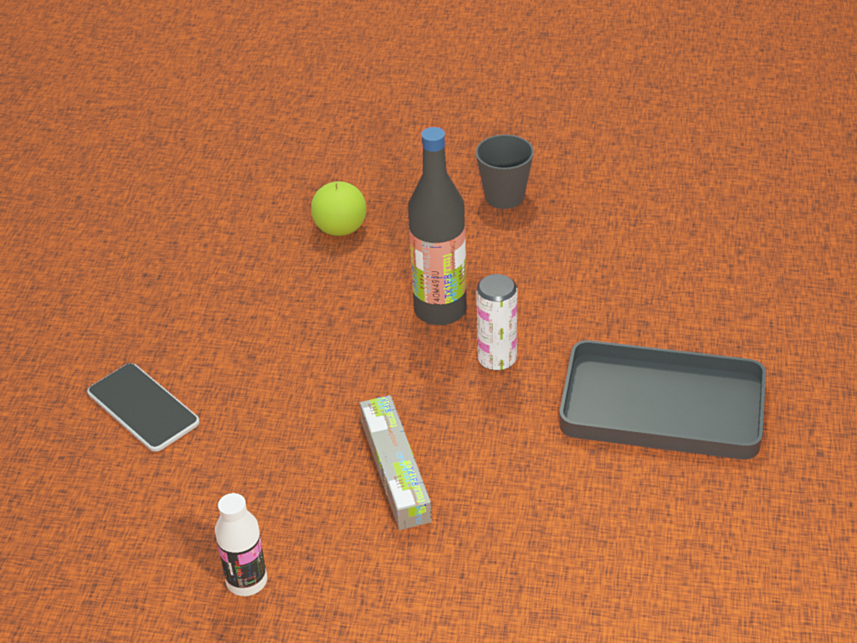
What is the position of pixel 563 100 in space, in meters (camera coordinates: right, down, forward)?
(0.227, -0.371, 2.442)

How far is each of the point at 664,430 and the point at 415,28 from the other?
1.06m

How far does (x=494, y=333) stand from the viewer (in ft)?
6.31

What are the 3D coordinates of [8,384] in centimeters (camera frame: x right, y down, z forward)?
(-57.5, 8.7, 198.8)

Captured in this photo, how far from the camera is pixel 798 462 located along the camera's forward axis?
183.4 centimetres

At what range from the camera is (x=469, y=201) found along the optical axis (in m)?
2.25

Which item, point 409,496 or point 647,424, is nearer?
point 409,496

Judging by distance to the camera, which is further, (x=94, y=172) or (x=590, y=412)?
(x=94, y=172)

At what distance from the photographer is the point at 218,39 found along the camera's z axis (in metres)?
2.62

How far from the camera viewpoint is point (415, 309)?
2056 mm

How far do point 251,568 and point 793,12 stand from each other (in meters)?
1.53

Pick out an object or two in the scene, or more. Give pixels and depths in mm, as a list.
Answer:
- bottle [240, 547]: 1652 mm
- box [395, 463]: 1805 mm

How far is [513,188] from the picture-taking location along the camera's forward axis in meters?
2.20

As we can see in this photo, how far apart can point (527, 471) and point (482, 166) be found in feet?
1.80

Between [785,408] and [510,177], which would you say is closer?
[785,408]

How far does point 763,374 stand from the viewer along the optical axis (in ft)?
6.28

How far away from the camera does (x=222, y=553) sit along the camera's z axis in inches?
65.78

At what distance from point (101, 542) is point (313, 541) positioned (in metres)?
0.26
